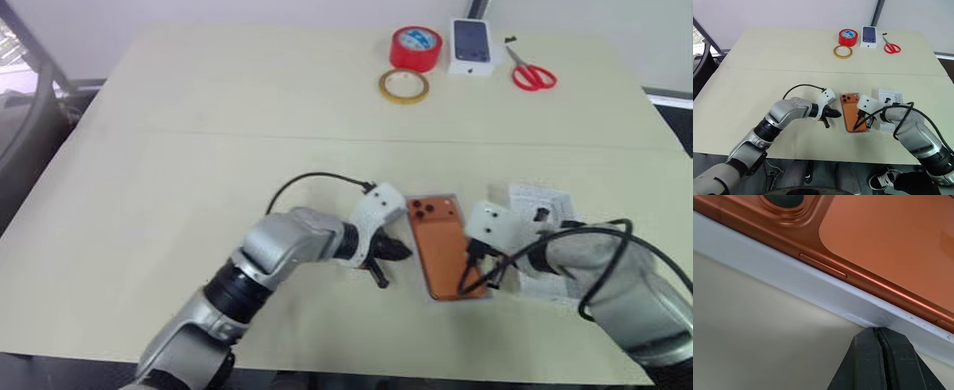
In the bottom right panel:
In this picture, how far from the camera is pixel (750, 225)? Answer in a sentence.
The depth of pixel (750, 225) is 3 inches.
Tell me the distance from the viewpoint to the white box at (839, 302). Answer in a sentence.
The camera is separated from the white box at (839, 302) by 4 inches.
Is pixel (856, 275) nearer to the camera than pixel (875, 367), or the other way round? Answer in a sentence.
Checking pixel (875, 367) against pixel (856, 275), the one with less depth is pixel (875, 367).
Say how far pixel (840, 340) is from pixel (856, 275). Answer in a sentence.
The distance from pixel (840, 340) to pixel (856, 275) is 1 inch.
Please give distance of pixel (875, 367) from pixel (732, 331). Answer in a sentence.
Pixel (875, 367) and pixel (732, 331) are 2 inches apart.
Find the real distance, not the image one, between pixel (801, 328) and pixel (853, 295). Answer in a sentence.
The distance separating pixel (801, 328) and pixel (853, 295) is roughly 1 inch.
Camera distance of pixel (840, 340)? Answer in a sentence.
As far as I can tell, pixel (840, 340) is 4 inches from the camera.
What's the range from the camera to pixel (853, 295)? Answer in a sentence.
Pixel (853, 295) has a depth from the camera of 3 inches.
